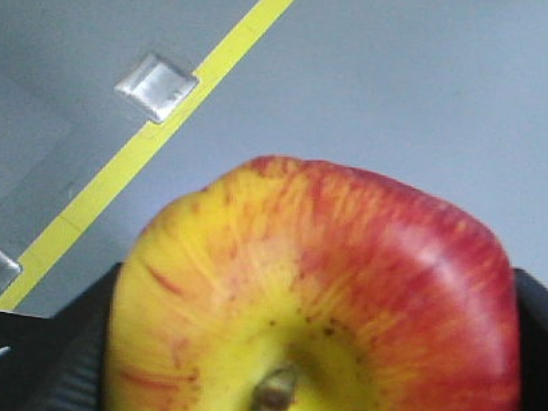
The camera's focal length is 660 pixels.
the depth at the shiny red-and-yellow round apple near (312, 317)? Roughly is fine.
10 centimetres

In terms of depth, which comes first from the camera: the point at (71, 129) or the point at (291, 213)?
the point at (291, 213)

